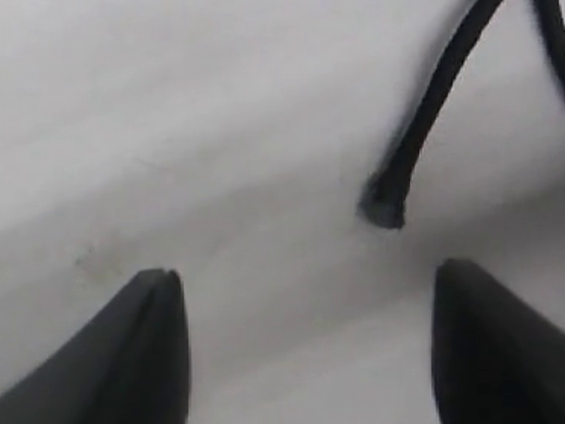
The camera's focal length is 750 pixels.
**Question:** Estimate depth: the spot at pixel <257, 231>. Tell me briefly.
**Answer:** Depth: 245 mm.

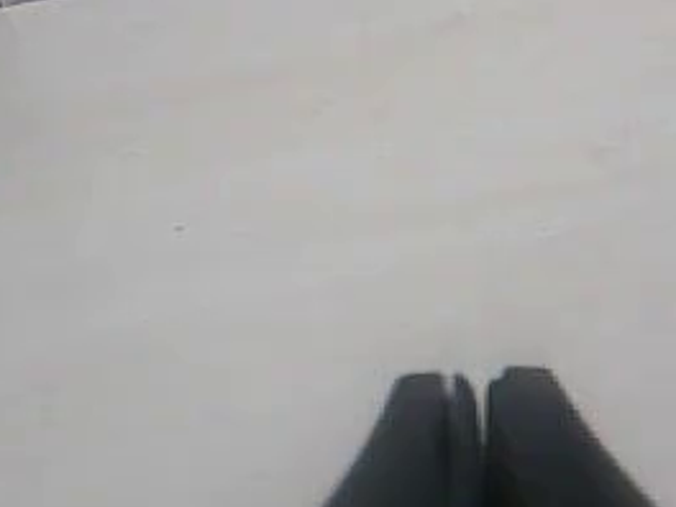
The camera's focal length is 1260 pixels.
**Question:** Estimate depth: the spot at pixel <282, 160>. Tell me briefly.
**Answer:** Depth: 510 mm.

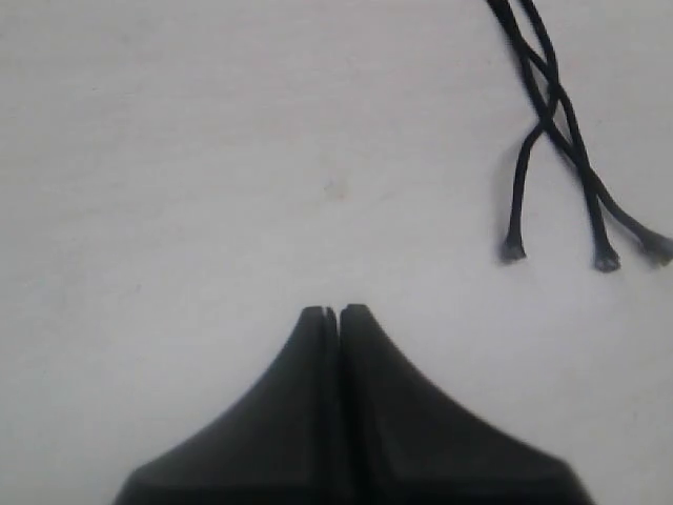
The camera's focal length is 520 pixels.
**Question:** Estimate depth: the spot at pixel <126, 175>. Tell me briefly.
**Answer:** Depth: 331 mm.

